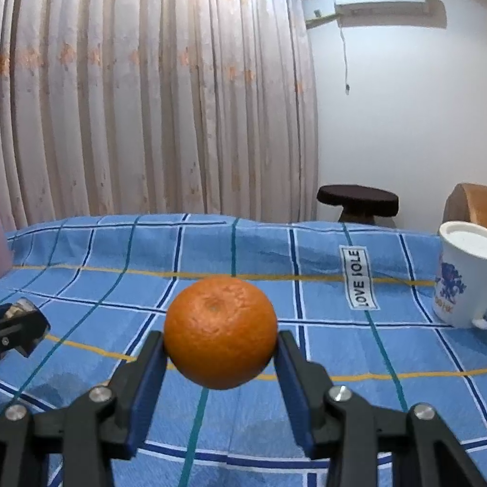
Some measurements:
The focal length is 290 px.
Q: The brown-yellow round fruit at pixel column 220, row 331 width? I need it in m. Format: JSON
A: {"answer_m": 0.043}
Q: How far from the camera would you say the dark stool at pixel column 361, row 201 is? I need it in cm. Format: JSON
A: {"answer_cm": 179.5}
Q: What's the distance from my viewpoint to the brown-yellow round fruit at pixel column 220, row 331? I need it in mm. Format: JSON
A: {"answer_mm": 102}
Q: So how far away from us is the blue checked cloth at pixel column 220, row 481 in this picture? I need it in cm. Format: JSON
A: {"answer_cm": 13.9}
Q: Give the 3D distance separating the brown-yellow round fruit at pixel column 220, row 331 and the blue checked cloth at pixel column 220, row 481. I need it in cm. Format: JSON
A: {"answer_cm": 11.0}
